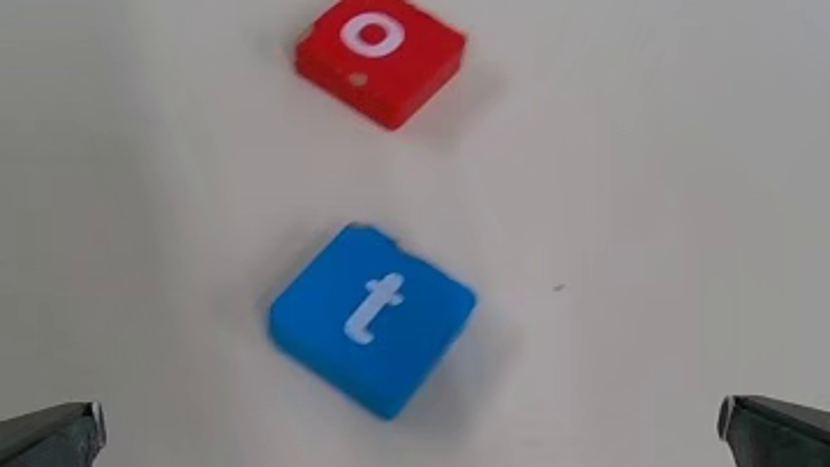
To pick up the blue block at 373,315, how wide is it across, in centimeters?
About 3.2 cm.
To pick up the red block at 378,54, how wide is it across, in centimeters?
About 3.3 cm.
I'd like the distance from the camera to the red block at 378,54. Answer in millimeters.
About 211 mm.
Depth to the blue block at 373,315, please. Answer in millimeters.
About 177 mm.
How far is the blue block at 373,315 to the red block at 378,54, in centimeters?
About 7.0 cm.
